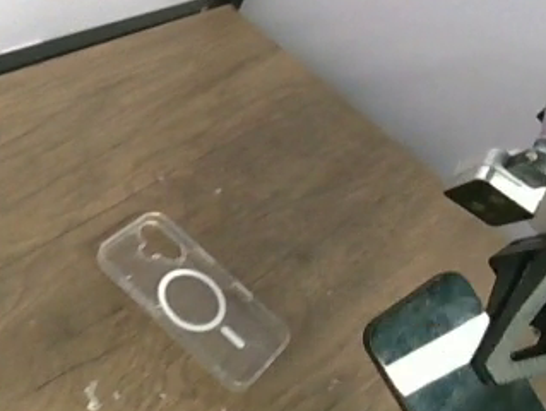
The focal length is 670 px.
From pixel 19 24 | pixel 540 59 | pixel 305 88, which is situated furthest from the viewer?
pixel 305 88

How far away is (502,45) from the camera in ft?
2.484

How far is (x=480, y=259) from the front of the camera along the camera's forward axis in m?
0.715

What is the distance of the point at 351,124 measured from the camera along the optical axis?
2.572ft

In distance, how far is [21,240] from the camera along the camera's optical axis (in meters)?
0.476

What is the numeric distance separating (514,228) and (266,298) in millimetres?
357

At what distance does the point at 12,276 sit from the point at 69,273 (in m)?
0.042

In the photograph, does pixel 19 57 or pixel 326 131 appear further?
pixel 326 131

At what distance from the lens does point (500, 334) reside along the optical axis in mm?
376

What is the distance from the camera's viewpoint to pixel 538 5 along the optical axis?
0.726 metres

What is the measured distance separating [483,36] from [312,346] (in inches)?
16.36

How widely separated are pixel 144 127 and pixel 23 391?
0.295m

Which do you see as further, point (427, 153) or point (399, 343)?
point (427, 153)

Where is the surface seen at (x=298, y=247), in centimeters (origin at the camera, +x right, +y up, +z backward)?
(2.1, -3.8, -60.5)

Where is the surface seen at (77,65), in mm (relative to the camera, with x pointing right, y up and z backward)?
(-190, 136, -642)

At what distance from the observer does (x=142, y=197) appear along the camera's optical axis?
0.562 m

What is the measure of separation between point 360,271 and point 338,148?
0.557ft

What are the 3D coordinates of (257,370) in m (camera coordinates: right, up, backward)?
(-0.012, -0.122, -0.491)

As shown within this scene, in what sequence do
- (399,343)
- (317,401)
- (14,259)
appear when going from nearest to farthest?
(399,343), (14,259), (317,401)

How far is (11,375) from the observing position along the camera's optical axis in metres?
0.403

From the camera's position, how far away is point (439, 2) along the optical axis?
30.59 inches

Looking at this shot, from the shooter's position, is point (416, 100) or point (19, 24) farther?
point (416, 100)

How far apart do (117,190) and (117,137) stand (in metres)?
0.066
